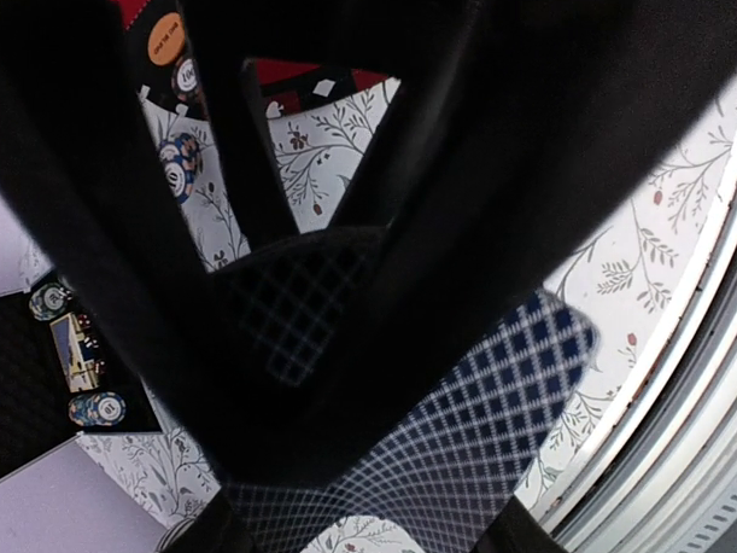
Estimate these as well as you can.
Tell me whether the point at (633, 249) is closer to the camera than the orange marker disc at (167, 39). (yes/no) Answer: Yes.
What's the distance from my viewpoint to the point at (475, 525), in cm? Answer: Approx. 6.3 cm.
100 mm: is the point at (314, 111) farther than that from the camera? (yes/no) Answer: Yes.
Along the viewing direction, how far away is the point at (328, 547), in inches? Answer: Approx. 13.5 in.
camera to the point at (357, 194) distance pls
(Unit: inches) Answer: Approx. 3.0 in.
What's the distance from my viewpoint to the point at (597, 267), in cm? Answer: Approx. 21.9 cm.
